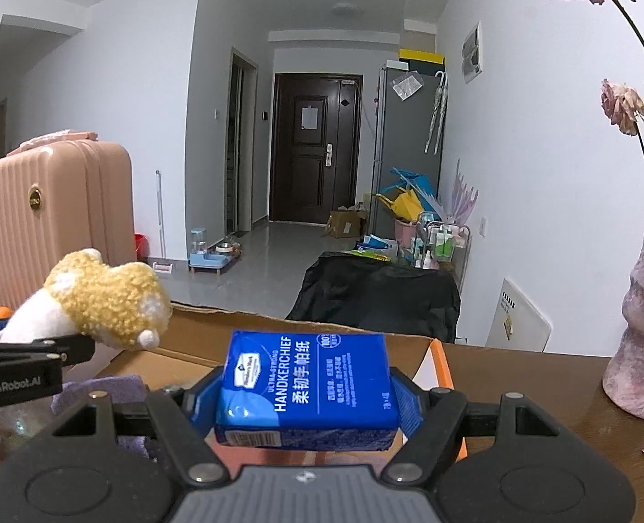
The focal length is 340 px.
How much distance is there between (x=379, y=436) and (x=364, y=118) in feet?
15.206

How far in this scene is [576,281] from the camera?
0.740 m

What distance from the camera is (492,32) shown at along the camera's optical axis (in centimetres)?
128.4

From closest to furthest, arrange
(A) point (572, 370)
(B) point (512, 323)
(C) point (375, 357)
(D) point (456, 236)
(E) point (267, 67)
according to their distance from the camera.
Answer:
1. (C) point (375, 357)
2. (A) point (572, 370)
3. (B) point (512, 323)
4. (D) point (456, 236)
5. (E) point (267, 67)

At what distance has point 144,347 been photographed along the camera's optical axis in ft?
0.584

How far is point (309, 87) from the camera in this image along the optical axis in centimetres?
419.4

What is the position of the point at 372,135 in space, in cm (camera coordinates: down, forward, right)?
(-170.6, 431.6, 68.1)

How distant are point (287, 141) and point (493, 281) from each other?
376.9cm

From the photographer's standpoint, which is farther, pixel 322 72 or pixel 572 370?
pixel 322 72

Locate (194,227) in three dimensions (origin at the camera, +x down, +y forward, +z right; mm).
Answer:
(-307, 2774, -1098)

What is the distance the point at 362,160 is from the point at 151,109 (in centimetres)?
286.3

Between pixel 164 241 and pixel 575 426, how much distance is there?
293.1 cm

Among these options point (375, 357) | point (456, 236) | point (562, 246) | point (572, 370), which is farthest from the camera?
point (456, 236)

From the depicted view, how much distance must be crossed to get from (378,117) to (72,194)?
267.3 cm

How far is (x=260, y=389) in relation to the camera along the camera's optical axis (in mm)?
115

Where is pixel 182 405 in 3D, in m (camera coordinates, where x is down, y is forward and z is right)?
(0.042, 0.089, -0.042)

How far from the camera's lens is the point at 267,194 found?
4673 mm

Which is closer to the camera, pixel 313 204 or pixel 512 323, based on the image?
pixel 512 323

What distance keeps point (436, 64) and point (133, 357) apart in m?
3.044

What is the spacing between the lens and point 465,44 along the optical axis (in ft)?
5.585

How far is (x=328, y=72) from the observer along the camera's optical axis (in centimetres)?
405.8

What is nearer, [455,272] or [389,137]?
[455,272]

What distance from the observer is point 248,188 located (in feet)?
12.474
